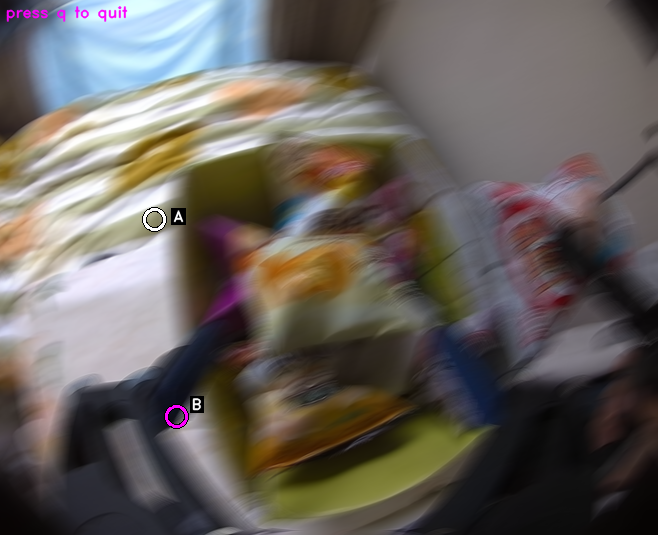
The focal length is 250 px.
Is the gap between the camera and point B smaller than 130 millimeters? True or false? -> true
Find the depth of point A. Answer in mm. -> 468 millimeters
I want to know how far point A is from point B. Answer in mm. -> 544 millimeters
